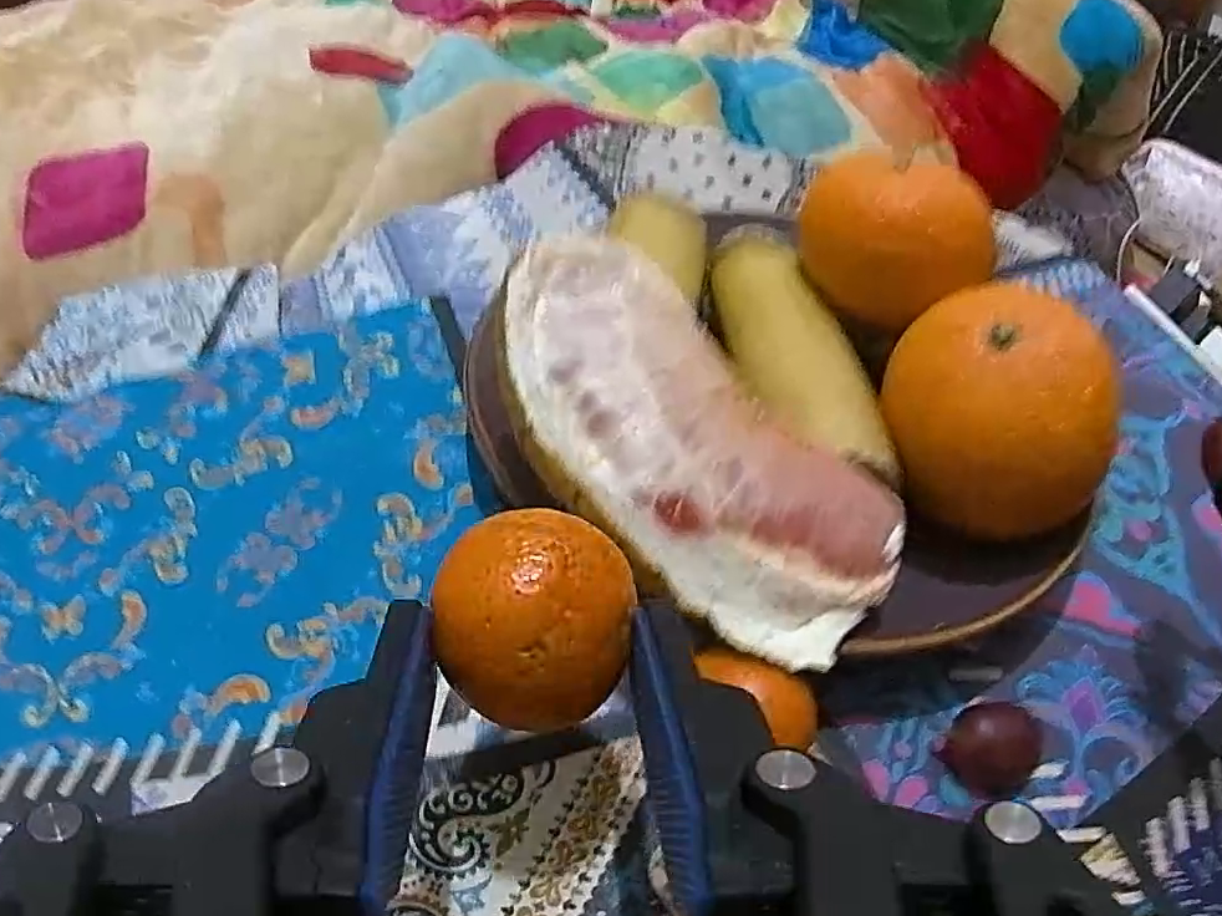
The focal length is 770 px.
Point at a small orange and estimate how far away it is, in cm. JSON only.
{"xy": [531, 619], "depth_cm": 10.9}
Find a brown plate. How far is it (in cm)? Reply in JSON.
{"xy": [971, 612], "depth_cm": 14.9}
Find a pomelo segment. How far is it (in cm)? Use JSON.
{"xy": [697, 451], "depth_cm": 15.2}
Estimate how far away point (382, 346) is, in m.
0.249
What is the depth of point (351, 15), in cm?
63.9
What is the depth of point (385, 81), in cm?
50.8
